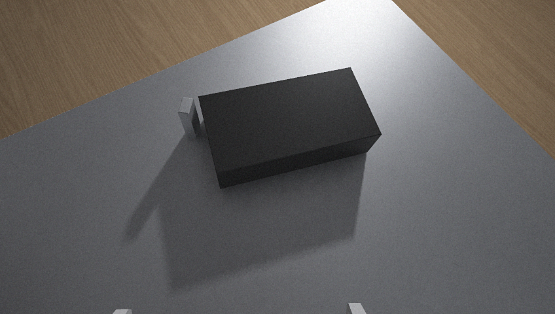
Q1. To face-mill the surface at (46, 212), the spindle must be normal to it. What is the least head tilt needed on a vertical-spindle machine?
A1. 0°

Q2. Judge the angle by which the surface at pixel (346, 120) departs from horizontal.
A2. 0°

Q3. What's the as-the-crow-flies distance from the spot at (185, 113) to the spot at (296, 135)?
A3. 11 centimeters

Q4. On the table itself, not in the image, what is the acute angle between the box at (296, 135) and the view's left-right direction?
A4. 16°

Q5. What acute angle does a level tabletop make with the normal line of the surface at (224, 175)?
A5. 0°

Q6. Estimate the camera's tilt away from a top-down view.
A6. 24°

